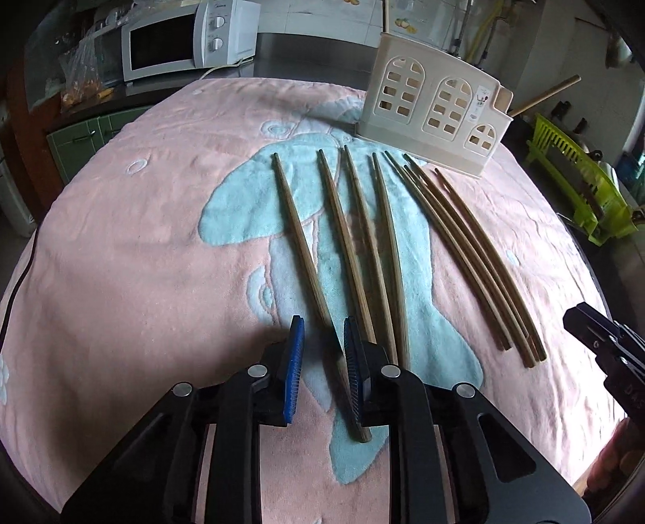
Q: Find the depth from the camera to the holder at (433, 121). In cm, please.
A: 24.4 cm
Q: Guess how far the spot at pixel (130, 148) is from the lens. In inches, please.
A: 8.2 in
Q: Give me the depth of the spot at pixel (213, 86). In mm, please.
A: 369 mm
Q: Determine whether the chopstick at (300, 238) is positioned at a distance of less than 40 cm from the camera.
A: Yes
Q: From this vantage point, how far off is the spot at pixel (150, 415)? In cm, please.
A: 4.4 cm
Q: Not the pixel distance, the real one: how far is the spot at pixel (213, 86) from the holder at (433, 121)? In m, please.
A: 0.415 m
